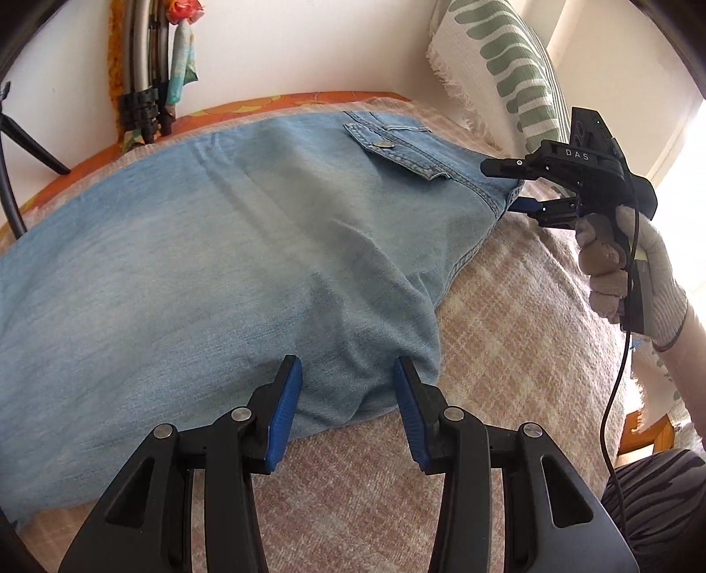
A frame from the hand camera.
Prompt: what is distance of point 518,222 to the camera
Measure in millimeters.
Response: The camera is 250 mm from point 518,222.

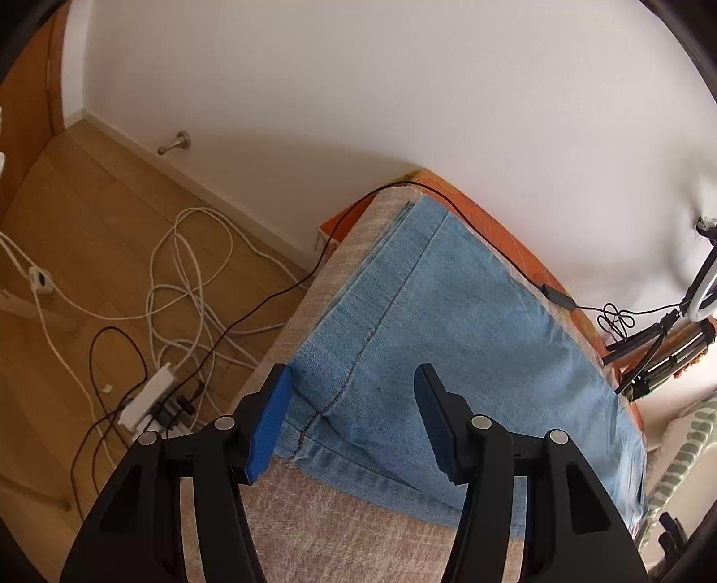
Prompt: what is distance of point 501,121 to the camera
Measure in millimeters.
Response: The camera is 271 mm from point 501,121.

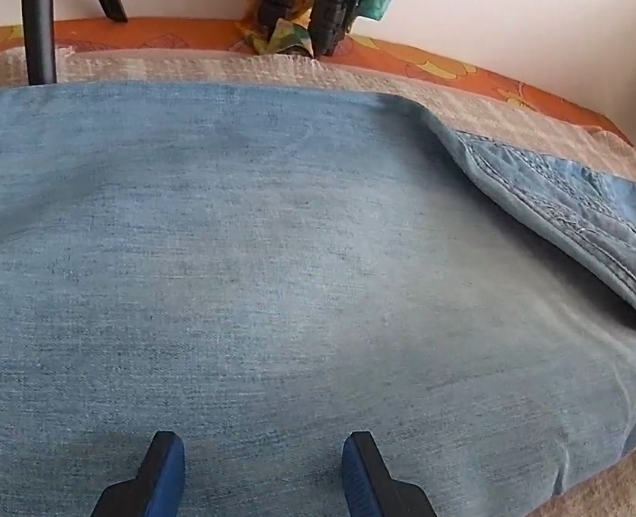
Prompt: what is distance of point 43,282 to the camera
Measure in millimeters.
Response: The camera is 132 mm from point 43,282.

